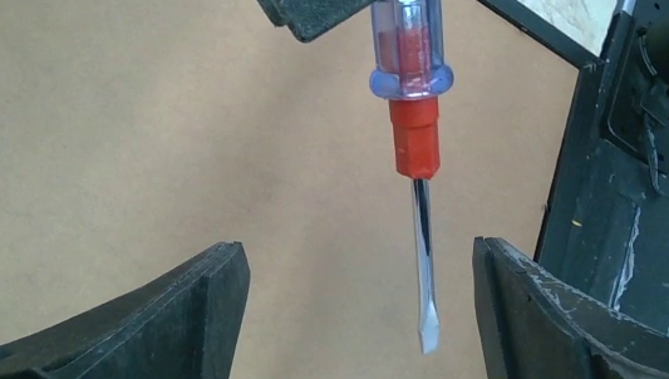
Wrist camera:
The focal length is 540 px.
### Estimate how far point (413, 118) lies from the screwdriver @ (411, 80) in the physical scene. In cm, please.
1.0 centimeters

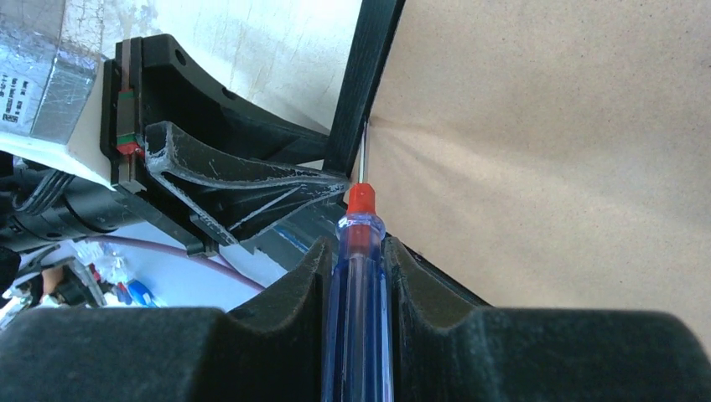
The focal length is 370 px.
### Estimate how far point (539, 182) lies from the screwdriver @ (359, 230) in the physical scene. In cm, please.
9.4 centimeters

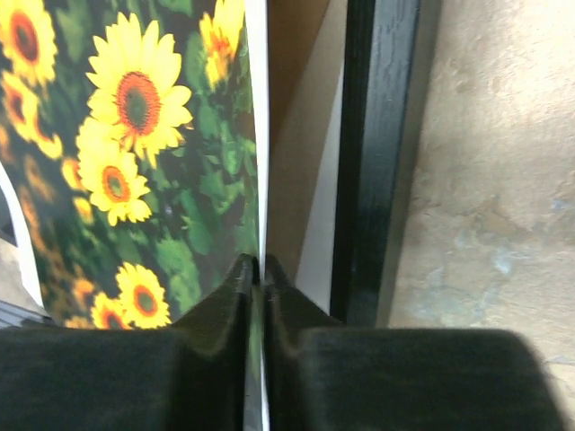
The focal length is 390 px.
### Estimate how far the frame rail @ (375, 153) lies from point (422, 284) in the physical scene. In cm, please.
6.3 centimeters

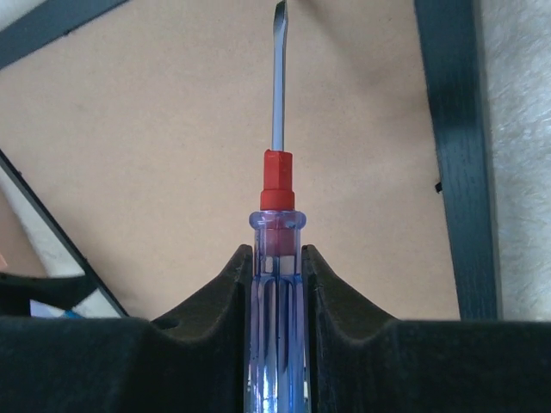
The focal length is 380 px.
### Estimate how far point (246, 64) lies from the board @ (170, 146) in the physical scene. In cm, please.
9.3 centimeters

